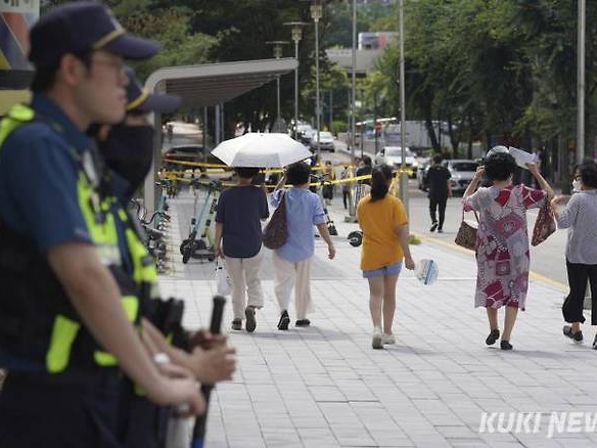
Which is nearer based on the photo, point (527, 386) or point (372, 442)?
point (372, 442)

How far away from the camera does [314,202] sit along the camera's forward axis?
44.7 ft

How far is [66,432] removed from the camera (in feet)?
11.0

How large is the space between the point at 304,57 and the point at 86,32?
207 ft

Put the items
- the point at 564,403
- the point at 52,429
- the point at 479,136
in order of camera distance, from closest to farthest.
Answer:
the point at 52,429, the point at 564,403, the point at 479,136

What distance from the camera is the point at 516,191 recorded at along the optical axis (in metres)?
12.1

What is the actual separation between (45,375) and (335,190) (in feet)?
169

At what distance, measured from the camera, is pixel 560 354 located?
38.3ft

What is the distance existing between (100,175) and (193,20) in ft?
192

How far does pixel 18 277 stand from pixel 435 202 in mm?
28985

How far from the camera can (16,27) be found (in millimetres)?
7814

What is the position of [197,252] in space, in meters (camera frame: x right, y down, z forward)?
(-1.40, 0.39, 21.72)

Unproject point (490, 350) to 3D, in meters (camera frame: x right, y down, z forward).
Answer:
(1.47, 0.97, 11.96)

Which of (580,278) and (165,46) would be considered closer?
(580,278)

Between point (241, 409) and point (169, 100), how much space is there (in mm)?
5196

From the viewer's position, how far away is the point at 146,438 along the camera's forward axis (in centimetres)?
352

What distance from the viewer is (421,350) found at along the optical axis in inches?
469

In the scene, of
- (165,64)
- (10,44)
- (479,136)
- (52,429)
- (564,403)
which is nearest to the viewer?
(52,429)

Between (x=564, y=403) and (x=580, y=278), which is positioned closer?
(x=564, y=403)

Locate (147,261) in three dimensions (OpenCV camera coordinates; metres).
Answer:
(-0.34, 0.09, 3.56)

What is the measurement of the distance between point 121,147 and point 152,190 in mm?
13137

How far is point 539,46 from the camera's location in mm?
45772

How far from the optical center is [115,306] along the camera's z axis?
10.6ft
